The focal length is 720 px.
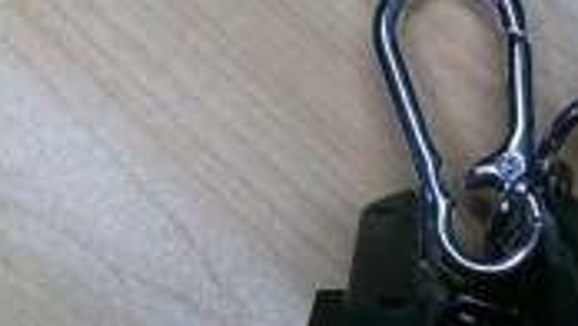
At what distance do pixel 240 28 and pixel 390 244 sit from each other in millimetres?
47

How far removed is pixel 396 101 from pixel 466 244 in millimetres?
26

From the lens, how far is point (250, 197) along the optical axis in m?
0.114

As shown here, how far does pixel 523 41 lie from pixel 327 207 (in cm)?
3.8

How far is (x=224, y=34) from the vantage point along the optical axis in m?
0.114

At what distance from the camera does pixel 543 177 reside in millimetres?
87

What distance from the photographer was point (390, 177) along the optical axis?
10.9 cm

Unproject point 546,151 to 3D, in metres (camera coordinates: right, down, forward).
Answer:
(0.033, -0.002, 0.089)

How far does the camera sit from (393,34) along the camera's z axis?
107 mm

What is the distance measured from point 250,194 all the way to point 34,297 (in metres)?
0.038

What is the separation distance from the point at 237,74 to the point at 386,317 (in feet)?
0.178

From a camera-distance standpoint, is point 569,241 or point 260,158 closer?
point 569,241

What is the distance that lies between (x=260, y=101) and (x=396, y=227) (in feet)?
0.122

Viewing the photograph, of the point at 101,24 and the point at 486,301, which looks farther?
the point at 101,24

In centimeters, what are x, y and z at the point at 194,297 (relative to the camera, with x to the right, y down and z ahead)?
(-1.4, 2.1, 11.5)

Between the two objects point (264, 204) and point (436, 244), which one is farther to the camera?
point (264, 204)

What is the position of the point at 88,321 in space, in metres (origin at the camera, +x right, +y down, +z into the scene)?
(-0.031, 0.025, 0.119)

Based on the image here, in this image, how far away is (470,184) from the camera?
0.089 m

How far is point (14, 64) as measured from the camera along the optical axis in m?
0.120

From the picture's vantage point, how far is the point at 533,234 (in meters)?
0.085

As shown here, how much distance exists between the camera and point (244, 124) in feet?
0.372
